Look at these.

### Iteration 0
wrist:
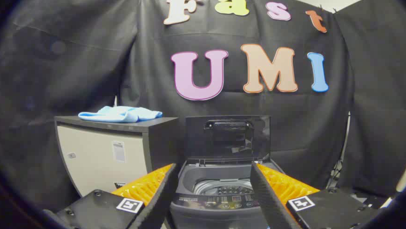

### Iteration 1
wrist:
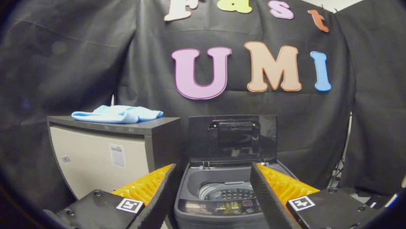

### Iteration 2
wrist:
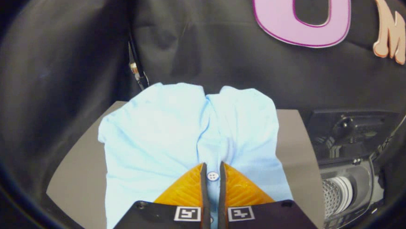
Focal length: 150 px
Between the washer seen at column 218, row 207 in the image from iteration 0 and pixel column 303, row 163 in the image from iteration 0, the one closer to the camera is the washer seen at column 218, row 207 in the image from iteration 0.
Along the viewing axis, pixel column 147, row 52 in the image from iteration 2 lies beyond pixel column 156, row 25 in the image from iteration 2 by 52 mm.
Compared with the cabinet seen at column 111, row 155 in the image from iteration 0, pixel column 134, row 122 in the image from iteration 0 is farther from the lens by 67 mm.
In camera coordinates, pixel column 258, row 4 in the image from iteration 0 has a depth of 714 mm.
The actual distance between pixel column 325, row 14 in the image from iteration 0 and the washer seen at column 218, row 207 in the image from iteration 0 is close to 1593 mm.
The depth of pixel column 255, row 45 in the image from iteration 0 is 713 mm.
